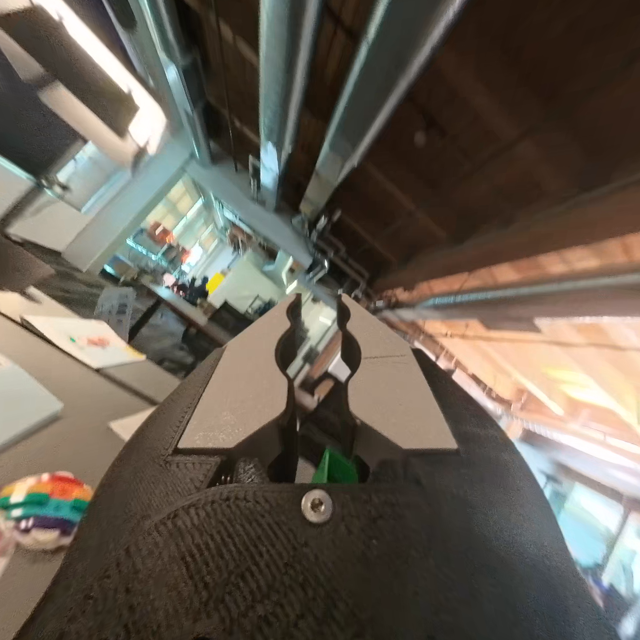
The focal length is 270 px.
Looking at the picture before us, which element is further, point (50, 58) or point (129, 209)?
point (129, 209)

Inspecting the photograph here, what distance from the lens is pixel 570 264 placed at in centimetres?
289.4

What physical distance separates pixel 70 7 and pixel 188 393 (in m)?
0.672

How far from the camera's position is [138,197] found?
4.581 metres

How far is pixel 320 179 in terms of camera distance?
333.5 cm

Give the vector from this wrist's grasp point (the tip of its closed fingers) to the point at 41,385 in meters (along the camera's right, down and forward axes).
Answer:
(-0.302, 0.085, 0.138)

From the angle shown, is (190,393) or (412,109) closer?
(190,393)

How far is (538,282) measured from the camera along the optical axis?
2.434 meters

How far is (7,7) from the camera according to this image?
370 millimetres

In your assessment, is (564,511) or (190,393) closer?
(190,393)

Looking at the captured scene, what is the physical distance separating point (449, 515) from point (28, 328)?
57.4cm

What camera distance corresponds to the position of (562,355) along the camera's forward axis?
3697 millimetres

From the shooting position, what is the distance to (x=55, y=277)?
322.3 cm

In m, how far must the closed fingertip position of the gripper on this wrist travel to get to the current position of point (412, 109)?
3.195

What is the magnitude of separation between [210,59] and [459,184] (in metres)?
3.241

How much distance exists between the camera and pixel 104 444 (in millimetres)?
297

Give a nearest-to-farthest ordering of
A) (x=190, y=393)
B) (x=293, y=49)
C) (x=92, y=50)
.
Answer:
(x=190, y=393) < (x=92, y=50) < (x=293, y=49)

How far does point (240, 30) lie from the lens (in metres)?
2.673

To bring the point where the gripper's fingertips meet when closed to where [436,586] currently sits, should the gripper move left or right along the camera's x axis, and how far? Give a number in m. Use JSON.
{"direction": "right", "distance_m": 0.018}

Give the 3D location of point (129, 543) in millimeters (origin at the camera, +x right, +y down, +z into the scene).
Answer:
(-33, 38, 46)

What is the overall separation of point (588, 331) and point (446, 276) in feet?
6.480

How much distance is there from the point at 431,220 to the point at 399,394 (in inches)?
144.24

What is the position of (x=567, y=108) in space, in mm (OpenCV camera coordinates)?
(1727, -1478, 1876)

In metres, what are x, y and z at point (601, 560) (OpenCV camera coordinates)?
(4.181, 3.581, 3.993)

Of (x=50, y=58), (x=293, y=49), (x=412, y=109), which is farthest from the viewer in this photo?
(x=412, y=109)

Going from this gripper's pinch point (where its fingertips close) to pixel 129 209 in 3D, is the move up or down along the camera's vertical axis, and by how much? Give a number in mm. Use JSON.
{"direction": "up", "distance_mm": 1851}

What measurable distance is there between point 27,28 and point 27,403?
0.526m
